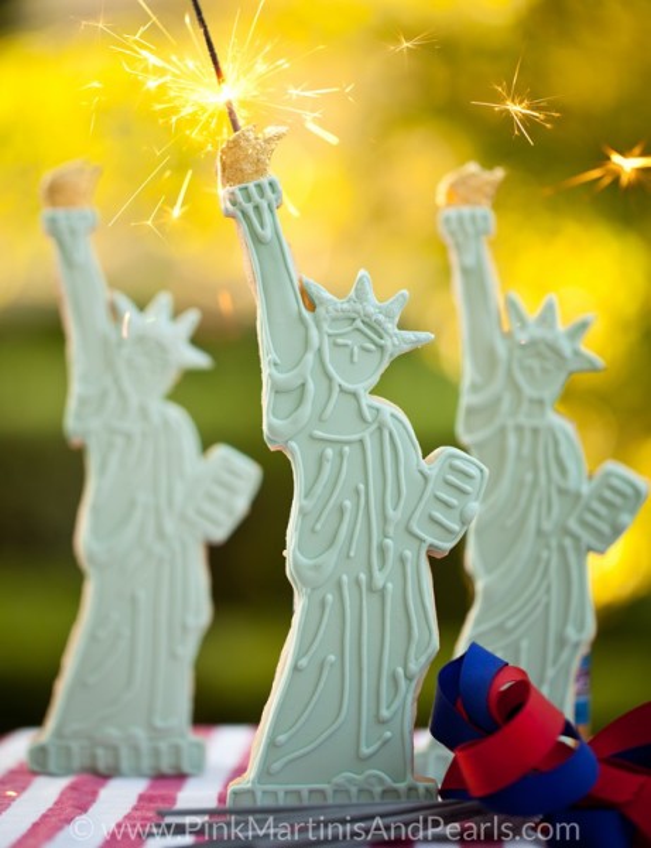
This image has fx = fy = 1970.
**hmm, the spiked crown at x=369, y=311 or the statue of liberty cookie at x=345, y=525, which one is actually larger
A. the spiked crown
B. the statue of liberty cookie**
B. the statue of liberty cookie

